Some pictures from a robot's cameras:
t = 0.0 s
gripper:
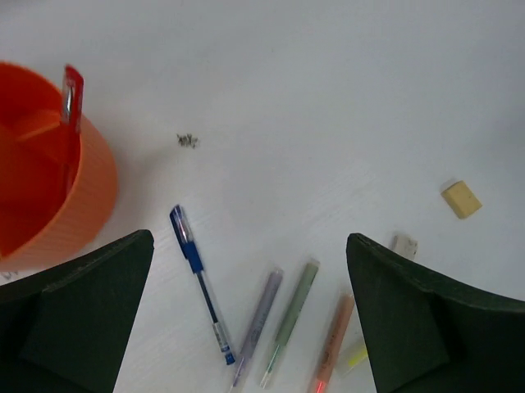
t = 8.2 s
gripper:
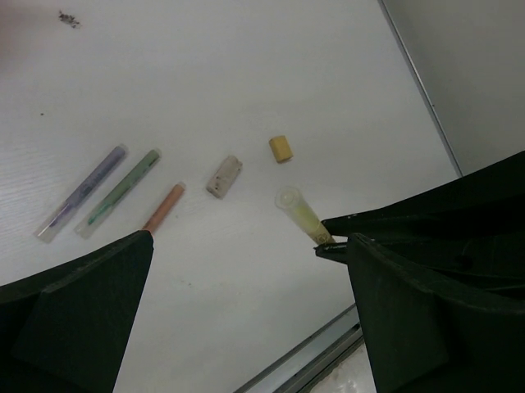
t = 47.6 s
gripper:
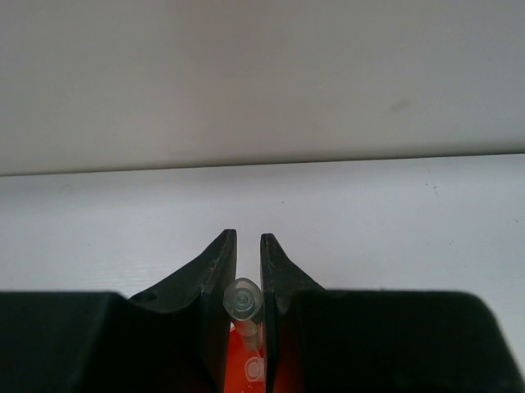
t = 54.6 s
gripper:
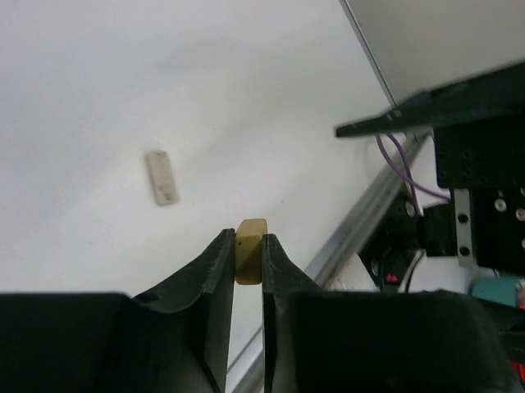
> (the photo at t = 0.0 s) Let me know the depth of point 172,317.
The picture puts point 172,317 at a depth of 28.5 cm.
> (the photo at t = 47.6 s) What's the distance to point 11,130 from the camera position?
The distance between the lens and point 11,130 is 26.9 cm.
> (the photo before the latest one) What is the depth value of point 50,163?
The distance between the camera and point 50,163 comes out to 32.0 cm.
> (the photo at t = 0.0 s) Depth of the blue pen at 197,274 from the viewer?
The estimated depth of the blue pen at 197,274 from the camera is 29.2 cm.
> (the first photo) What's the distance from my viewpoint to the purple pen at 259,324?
The distance between the camera and the purple pen at 259,324 comes out to 28.3 cm.
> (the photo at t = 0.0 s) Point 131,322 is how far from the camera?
In camera coordinates, point 131,322 has a depth of 12.7 cm.
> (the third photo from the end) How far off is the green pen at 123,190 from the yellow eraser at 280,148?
The estimated distance from the green pen at 123,190 to the yellow eraser at 280,148 is 20.6 cm.
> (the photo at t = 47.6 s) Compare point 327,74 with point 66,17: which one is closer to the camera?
Measured from the camera, the closer of point 327,74 and point 66,17 is point 66,17.
